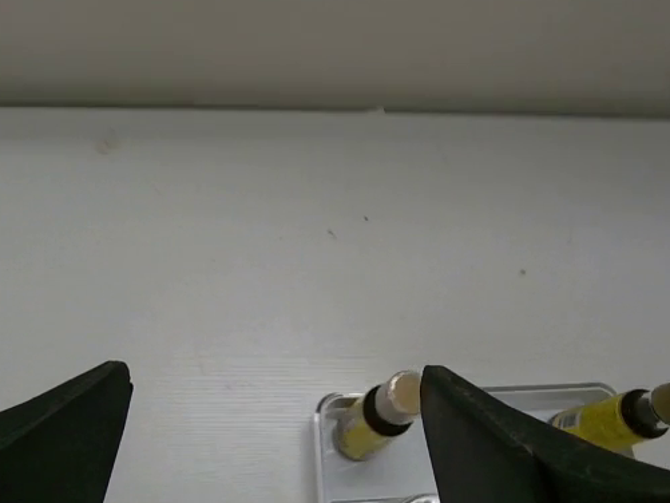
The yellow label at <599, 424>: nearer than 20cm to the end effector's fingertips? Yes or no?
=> no
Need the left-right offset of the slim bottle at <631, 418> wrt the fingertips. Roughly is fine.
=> right by 25cm
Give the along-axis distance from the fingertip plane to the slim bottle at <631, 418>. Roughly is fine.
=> 10cm
